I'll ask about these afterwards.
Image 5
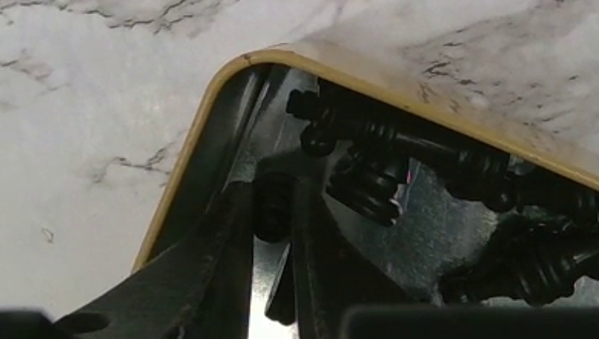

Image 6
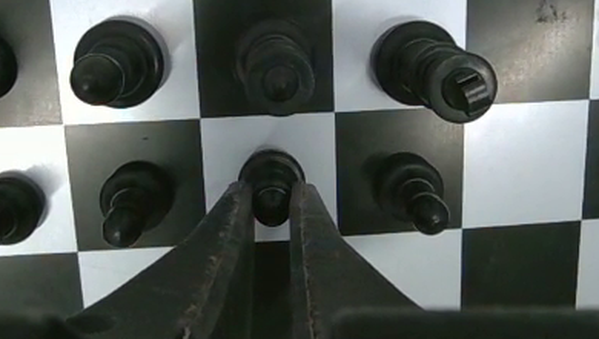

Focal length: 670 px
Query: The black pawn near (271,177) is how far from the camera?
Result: 15.6 centimeters
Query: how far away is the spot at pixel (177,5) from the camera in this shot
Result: 14.7 centimeters
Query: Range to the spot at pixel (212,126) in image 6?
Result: 15.6 centimeters
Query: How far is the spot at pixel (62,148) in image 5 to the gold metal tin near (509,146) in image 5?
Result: 11.6 centimeters
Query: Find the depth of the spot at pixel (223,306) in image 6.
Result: 8.4 centimeters
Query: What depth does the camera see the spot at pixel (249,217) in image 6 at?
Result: 12.3 centimeters
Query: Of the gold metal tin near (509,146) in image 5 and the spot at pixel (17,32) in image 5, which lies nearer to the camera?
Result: The gold metal tin near (509,146) in image 5
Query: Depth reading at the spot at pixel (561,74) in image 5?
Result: 14.8 centimeters
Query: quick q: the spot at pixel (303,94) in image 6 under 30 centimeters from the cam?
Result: Yes
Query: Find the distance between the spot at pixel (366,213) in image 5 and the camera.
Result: 14.7 centimeters
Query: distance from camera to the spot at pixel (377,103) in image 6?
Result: 15.8 centimeters
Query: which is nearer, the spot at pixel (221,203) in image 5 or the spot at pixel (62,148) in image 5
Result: The spot at pixel (221,203) in image 5
